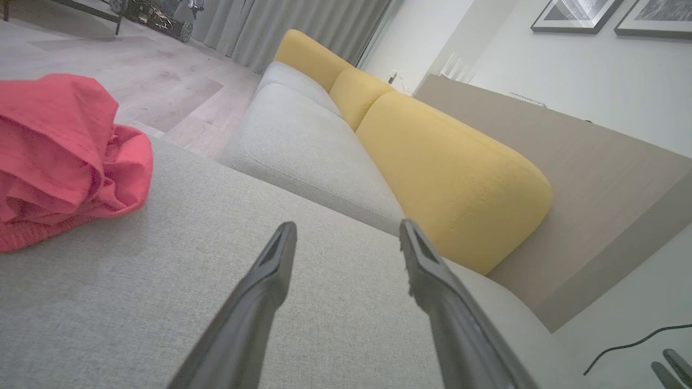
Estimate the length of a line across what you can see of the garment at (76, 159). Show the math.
True size: about 12.7 cm
Edge pixels: (76, 75), (76, 226)
Apparent size = 226 - 75 = 151 px
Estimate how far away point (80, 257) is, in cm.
20.4
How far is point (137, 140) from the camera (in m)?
0.26
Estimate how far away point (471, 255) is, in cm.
82.5
